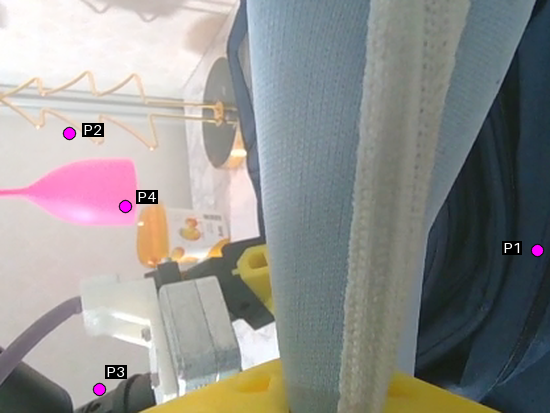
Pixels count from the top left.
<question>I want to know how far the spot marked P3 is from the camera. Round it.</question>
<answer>The spot marked P3 sits about 85 centimeters away.</answer>
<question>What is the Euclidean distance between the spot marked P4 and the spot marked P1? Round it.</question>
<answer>That's roughly 49 centimeters.</answer>
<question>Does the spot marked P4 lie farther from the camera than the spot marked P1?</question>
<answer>yes</answer>
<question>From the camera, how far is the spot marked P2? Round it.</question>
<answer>It's 93 centimeters away.</answer>
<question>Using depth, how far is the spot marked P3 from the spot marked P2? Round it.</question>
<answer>43 centimeters</answer>
